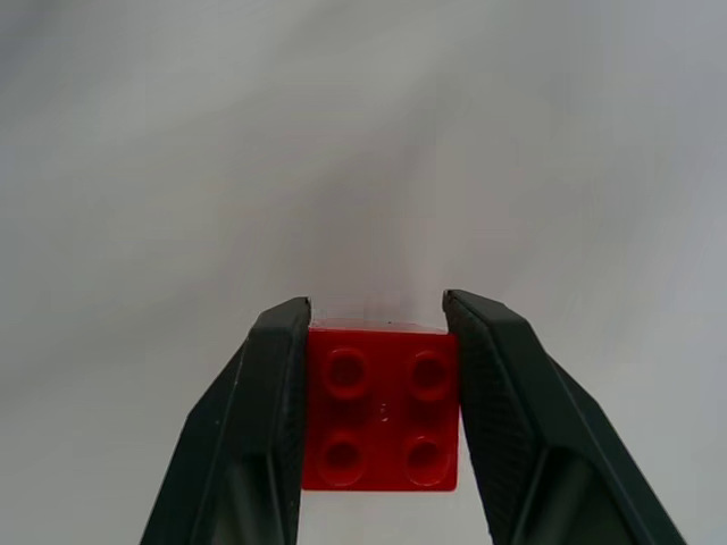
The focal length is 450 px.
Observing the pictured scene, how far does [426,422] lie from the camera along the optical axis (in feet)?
0.277

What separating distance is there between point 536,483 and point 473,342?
0.082ft

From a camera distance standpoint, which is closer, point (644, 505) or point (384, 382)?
point (644, 505)

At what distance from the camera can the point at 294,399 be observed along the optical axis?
0.231 feet

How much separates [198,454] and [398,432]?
39mm

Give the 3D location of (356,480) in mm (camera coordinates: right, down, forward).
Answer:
(0, 40, 84)

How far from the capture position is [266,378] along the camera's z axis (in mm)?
65

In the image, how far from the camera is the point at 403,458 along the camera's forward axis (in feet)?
0.277

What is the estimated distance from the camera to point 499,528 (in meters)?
0.069

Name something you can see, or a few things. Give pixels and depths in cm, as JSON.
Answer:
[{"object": "red cube", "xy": [381, 410], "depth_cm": 8.3}]

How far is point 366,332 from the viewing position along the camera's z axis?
83mm

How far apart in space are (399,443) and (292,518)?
25 mm

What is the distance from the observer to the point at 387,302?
0.129m

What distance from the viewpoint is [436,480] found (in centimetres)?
8.5

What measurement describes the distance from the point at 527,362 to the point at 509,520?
2.3 centimetres

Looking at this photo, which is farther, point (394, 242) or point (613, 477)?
point (394, 242)

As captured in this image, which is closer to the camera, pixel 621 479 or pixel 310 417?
pixel 621 479

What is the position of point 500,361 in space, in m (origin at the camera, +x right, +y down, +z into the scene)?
(0.021, 0.014, 0.067)
